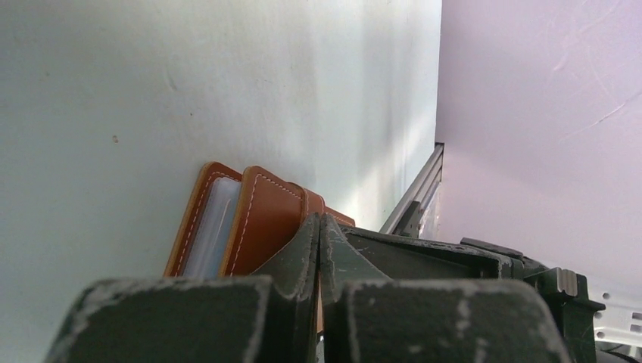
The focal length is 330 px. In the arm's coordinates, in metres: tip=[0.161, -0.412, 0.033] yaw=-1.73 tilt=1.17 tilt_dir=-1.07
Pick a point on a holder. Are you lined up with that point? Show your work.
Holder: at (260, 219)
Going straight down, the gripper lands at: (268, 210)
Offset right in the image ≈ -0.032 m
Offset up in the image ≈ 0.011 m (measured in the arm's xy plane; from this camera angle, the point appears below the landing spot)
Image right, in the arm's axes = (cos(yaw), sin(yaw)) = (cos(-1.73), sin(-1.73)) = (-0.159, -0.987)
Image up, in the arm's axes = (-sin(yaw), cos(yaw)) = (0.987, -0.159)
Move = offset right · image right + offset up · image up = -0.032 · (-0.159, -0.987) + 0.011 · (0.987, -0.159) = (0.016, 0.030) m
Goal = tip + move = (0.161, -0.412) + (0.016, 0.030) = (0.177, -0.382) m
Length of the move = √(0.016² + 0.030²) = 0.034 m
Lined up (within 0.02 m)? 0.034 ≥ 0.02, so no
